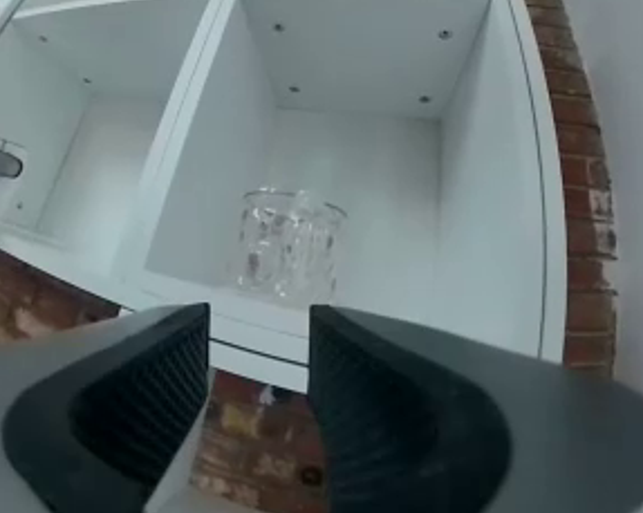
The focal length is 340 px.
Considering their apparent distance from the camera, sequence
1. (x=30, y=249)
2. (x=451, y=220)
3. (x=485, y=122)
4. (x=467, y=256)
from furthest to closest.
(x=451, y=220), (x=467, y=256), (x=485, y=122), (x=30, y=249)

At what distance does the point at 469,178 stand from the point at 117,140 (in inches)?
22.55

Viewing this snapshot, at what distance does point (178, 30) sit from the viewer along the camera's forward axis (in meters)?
0.340

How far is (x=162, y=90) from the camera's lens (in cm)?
50.0

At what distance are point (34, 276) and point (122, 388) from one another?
738 millimetres

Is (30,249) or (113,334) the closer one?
(113,334)

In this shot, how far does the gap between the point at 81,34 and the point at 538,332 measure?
631 millimetres

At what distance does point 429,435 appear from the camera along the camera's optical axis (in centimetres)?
7.1

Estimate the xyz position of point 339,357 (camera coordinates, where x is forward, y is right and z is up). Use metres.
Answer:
(0.109, 0.006, -0.031)

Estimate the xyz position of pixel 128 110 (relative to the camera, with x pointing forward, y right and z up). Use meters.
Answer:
(0.534, -0.364, 0.259)

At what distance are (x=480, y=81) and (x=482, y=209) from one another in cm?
12.8

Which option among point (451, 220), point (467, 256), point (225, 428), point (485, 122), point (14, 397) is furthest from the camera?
point (225, 428)

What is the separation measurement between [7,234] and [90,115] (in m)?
0.418

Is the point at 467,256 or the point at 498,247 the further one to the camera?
the point at 467,256

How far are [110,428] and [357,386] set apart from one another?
64 millimetres

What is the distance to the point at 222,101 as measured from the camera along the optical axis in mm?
301

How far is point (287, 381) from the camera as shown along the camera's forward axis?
0.224 meters

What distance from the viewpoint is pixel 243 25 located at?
303 mm

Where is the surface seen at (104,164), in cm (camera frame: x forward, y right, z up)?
(52.4, -39.3, 14.7)

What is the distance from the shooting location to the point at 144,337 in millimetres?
88

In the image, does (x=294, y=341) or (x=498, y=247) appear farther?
(x=498, y=247)

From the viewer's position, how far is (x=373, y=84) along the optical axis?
416mm

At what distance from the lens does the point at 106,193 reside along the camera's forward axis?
51.5 cm
